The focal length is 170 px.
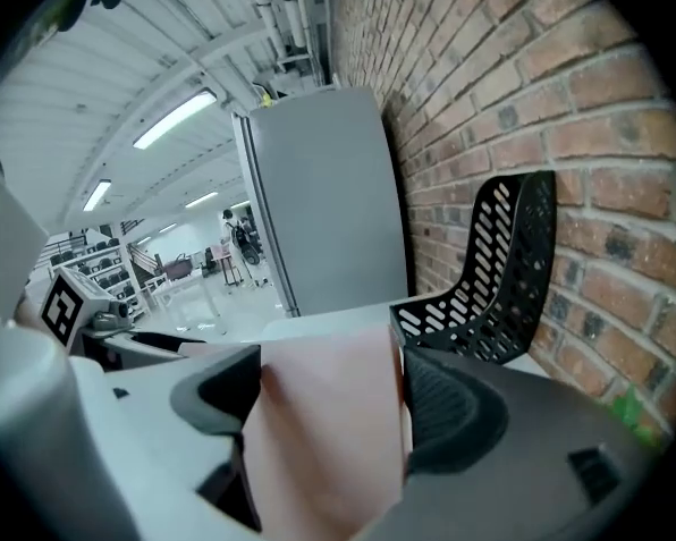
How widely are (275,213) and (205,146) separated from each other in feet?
10.815

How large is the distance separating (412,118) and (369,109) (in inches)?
6.67

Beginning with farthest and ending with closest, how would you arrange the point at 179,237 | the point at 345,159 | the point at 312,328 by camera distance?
the point at 179,237 → the point at 345,159 → the point at 312,328

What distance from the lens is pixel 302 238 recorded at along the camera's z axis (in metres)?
0.624

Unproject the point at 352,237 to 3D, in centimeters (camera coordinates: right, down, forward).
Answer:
(5.3, -12.2, 62.9)

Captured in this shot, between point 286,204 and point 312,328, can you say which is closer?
point 312,328

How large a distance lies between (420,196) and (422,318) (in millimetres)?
463

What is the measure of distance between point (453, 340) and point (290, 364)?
0.211 m

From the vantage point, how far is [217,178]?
10.194 feet

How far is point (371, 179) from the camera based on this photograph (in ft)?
1.846

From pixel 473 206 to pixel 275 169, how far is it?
1.977 ft

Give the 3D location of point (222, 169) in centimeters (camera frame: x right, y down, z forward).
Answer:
(-245.0, -216.1, 289.4)

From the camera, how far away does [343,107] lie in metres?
0.470

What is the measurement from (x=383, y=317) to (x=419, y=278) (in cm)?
37.1

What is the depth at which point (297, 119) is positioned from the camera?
480 millimetres

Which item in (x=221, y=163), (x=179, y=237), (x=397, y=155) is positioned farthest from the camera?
(x=179, y=237)

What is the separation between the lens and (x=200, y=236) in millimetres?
3652

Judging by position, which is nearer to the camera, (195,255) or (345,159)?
(345,159)

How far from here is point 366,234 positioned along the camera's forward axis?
62.6 cm

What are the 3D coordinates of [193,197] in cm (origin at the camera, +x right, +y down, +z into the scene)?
(-347.2, -174.2, 315.5)

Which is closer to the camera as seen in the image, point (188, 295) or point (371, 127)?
point (371, 127)

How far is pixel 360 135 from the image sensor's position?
50.9 cm

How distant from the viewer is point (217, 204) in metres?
3.434
